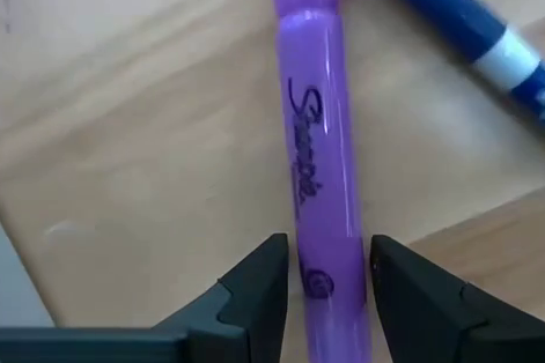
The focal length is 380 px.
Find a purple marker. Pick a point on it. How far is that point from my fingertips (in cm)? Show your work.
Where the fingertips would meet: pixel (335, 255), depth: about 11.0 cm
Purple marker: pixel (310, 30), depth: about 8.8 cm
Ahead = object depth - fingertip depth = 8.8 - 11.0 = -2.2 cm
Right of the fingertips: about -0.8 cm
Down from the fingertips: about -5.7 cm
Distance = sqrt(ahead^2 + right^2 + down^2) = sqrt((-2.2)^2 + (-0.8)^2 + (-5.7)^2) = 6.2 cm
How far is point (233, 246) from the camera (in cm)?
10.9
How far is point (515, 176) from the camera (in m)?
0.10
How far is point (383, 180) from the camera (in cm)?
10.4
